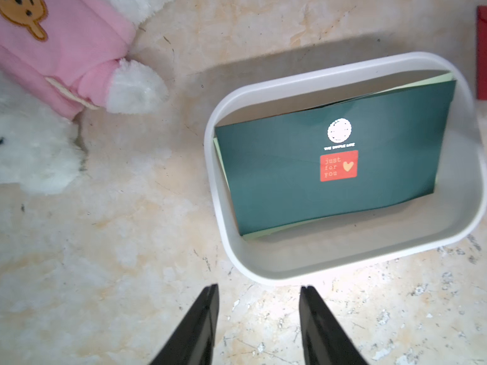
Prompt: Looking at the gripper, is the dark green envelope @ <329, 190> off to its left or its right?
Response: Right

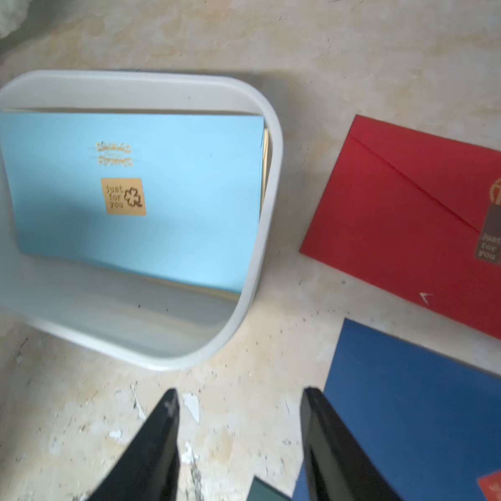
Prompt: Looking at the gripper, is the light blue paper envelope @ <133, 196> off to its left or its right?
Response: Left

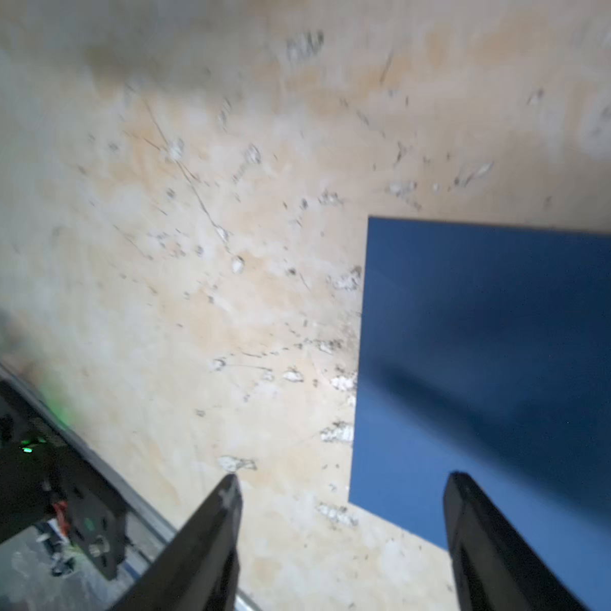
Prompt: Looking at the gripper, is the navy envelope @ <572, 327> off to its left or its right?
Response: Right

